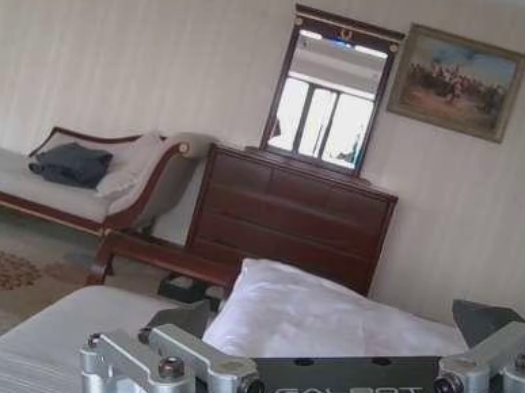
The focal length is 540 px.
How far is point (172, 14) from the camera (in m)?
3.592
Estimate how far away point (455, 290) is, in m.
3.650
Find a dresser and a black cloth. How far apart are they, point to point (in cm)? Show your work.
Dresser: at (266, 205), depth ≈ 320.7 cm
Black cloth: at (71, 164), depth ≈ 312.5 cm
Offset across the image ≈ 116.5 cm
Depth offset = 320.7 - 312.5 = 8.2 cm
Total distance = √(offset across the image² + depth offset²) = √(116.5² + 8.2²) = 116.8 cm
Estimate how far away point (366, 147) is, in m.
3.581
